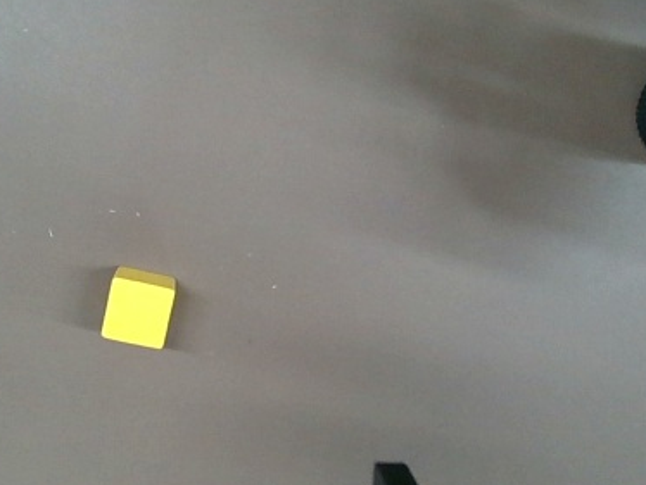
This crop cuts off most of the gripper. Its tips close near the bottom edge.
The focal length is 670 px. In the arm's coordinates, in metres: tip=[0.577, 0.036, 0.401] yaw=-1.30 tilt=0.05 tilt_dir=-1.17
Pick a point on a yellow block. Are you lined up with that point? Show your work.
Yellow block: at (140, 301)
Where the gripper would land: (184, 254)
Error right in the image ≈ -0.035 m
Error up in the image ≈ -0.030 m
Image right, in the arm's axes = (cos(yaw), sin(yaw)) = (cos(-1.30), sin(-1.30)) = (0.267, -0.964)
Image up, in the arm's axes = (-sin(yaw), cos(yaw)) = (0.964, 0.267)
Move = error right * image right + error up * image up = -0.035 * (0.267, -0.964) + (-0.030) * (0.964, 0.267) = (-0.038, 0.026) m
Goal = tip + move = (0.577, 0.036) + (-0.038, 0.026) = (0.539, 0.062) m
Length of the move = sqrt((-0.038)^2 + 0.026^2) = 0.046 m
Lined up (within 0.02 m)? 0.046 >= 0.02, so no
